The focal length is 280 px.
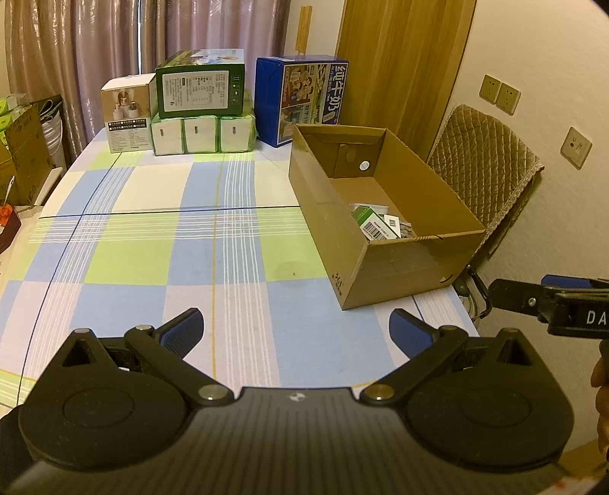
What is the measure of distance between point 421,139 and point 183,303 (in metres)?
1.079

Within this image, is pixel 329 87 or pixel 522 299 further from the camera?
pixel 329 87

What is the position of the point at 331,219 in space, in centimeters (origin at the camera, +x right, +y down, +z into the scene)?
(4.6, -3.1, 38.7)

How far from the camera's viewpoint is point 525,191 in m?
0.641

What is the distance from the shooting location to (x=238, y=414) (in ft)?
0.173

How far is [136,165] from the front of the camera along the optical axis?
590mm

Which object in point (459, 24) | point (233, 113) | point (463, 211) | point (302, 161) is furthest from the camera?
point (459, 24)

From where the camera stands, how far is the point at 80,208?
0.466 m

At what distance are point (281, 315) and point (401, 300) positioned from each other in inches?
7.28

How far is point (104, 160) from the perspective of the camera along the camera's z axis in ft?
1.942

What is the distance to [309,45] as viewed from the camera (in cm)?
95.1

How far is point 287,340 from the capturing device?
34.8cm

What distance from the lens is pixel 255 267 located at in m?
0.431

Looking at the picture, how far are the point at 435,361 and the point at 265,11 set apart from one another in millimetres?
1698

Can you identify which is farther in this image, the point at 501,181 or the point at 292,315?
the point at 501,181

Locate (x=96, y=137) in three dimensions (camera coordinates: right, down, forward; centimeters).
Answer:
(-62.2, -32.5, 67.6)

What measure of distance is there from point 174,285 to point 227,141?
40.2cm

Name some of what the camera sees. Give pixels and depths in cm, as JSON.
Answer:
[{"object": "blue milk carton case", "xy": [305, 97], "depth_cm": 67.3}, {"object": "table", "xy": [160, 243], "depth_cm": 43.7}, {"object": "green box", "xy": [200, 85], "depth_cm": 53.6}, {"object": "white product box", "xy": [128, 112], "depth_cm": 55.5}]
